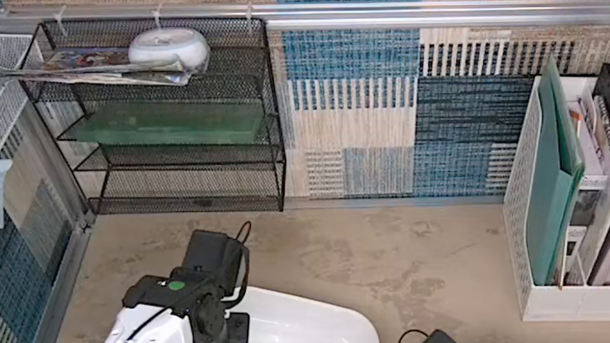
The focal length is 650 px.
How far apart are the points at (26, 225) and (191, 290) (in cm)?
62.0
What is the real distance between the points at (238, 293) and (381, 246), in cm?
45.5
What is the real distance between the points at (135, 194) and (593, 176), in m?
0.82
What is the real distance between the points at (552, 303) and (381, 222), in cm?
34.8
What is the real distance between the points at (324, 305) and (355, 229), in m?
0.29
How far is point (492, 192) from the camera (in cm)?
126.5
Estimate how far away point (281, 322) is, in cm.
97.1
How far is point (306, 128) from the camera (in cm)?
114.2
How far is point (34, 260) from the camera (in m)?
1.11
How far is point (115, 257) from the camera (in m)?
1.16
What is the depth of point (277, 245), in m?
1.17
